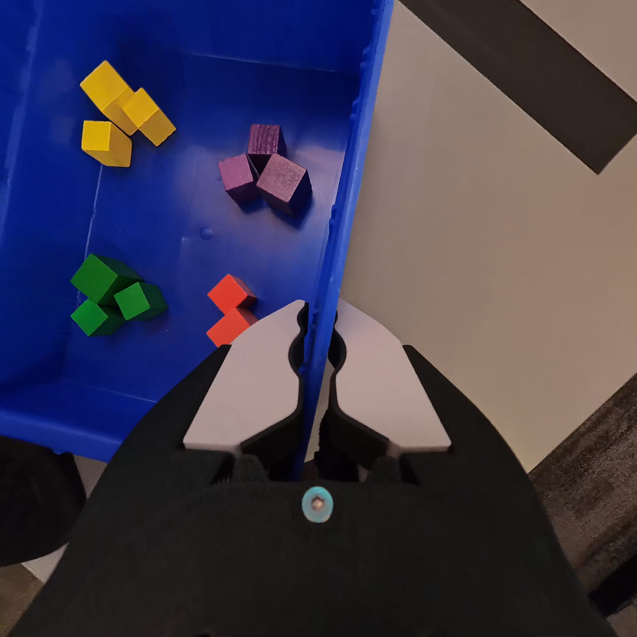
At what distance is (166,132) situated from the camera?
0.626 feet

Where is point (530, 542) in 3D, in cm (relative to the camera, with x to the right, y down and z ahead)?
(3.8, 4.0, 4.8)

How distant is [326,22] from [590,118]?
186 millimetres

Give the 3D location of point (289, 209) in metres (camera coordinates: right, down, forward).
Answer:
(-0.019, -0.072, 0.176)

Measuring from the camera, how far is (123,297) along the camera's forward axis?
0.587 ft

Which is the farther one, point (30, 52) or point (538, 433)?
point (538, 433)

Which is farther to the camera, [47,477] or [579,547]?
[579,547]

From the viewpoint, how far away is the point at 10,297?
0.538 ft

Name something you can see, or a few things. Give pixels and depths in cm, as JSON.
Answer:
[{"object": "table", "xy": [482, 241], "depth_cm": 19.4}, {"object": "filled box", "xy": [348, 193], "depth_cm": 9.6}]

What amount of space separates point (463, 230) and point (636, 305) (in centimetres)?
13.1

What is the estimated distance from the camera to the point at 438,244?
197 mm

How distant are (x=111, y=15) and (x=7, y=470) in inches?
13.96

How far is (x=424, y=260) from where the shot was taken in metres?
0.199

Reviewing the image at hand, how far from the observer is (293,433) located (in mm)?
72

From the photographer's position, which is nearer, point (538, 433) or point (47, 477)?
point (538, 433)

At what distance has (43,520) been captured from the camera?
0.225 meters

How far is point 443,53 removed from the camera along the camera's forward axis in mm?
186

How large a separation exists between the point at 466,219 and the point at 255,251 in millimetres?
155
